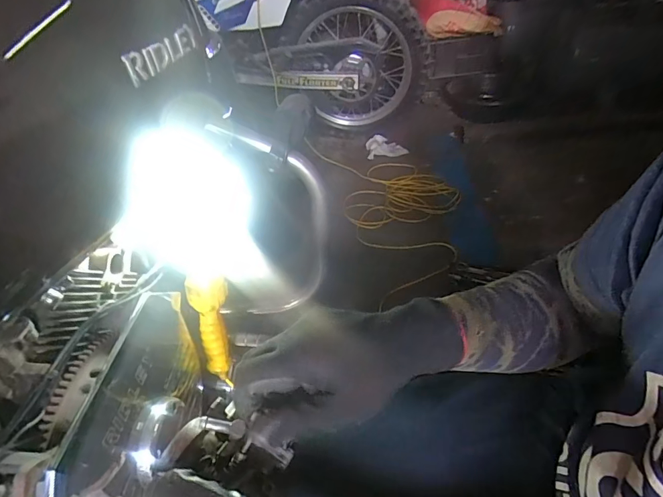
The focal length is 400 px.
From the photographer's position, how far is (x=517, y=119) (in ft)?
5.423

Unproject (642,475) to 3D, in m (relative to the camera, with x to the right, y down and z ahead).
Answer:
(0.194, 0.141, 0.252)

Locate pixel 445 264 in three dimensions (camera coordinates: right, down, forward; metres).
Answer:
(0.338, 0.047, 1.196)

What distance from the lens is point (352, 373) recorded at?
0.964 ft

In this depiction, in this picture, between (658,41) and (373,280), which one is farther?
(658,41)

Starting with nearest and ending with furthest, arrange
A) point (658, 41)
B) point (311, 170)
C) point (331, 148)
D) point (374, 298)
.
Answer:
point (311, 170) → point (374, 298) → point (658, 41) → point (331, 148)

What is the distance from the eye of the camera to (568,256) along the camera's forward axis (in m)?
0.382

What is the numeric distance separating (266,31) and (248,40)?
14.0 centimetres

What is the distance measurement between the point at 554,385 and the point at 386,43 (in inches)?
58.95

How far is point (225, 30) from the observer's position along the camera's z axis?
62.95 inches

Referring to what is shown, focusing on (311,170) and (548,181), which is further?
(548,181)

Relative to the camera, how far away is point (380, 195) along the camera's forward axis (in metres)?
1.491

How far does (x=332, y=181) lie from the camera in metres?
1.565

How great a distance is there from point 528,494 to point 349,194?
3.987 feet

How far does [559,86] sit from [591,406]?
5.087 feet

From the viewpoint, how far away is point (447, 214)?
1370 millimetres

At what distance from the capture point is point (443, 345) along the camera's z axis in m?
0.326

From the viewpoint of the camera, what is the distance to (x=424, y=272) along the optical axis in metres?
1.196

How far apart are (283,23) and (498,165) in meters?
1.020

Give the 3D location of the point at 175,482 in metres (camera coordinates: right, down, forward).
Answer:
(-0.100, 0.151, 0.261)

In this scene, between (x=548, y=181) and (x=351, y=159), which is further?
(x=351, y=159)

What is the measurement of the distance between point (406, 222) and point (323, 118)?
77.1cm

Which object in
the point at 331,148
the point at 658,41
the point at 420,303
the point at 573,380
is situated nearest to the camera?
the point at 420,303
